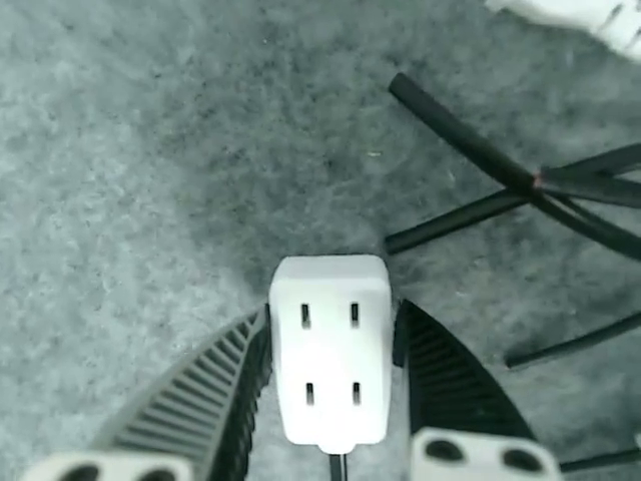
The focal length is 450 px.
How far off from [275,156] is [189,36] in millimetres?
37

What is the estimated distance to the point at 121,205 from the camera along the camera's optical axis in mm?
133

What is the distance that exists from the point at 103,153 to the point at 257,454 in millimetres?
111

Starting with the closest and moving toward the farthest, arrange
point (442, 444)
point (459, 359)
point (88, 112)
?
point (442, 444) → point (459, 359) → point (88, 112)

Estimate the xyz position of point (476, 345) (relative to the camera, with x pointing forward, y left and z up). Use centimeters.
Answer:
(14.3, -5.0, -3.3)

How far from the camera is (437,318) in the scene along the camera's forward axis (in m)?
0.141

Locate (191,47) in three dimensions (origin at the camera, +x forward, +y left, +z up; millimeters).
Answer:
(117, 33, 50)

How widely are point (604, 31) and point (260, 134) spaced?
0.089 meters

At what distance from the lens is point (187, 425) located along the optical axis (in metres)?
0.084

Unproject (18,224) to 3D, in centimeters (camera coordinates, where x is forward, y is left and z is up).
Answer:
(13.4, 8.9, 0.5)

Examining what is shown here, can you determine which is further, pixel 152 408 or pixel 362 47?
pixel 362 47

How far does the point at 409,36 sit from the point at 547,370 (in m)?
0.109

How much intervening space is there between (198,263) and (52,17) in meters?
0.075

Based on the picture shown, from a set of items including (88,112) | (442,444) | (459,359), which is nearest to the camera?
(442,444)

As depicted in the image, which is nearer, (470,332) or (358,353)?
(358,353)

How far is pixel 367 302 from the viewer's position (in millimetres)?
112

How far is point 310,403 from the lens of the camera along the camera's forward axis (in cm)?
12.4

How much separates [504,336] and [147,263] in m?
0.113

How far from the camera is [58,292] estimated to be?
0.469ft

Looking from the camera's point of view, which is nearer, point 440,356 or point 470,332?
point 440,356

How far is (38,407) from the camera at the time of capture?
0.158 meters

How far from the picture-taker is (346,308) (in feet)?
0.368

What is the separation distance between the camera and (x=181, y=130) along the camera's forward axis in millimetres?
125
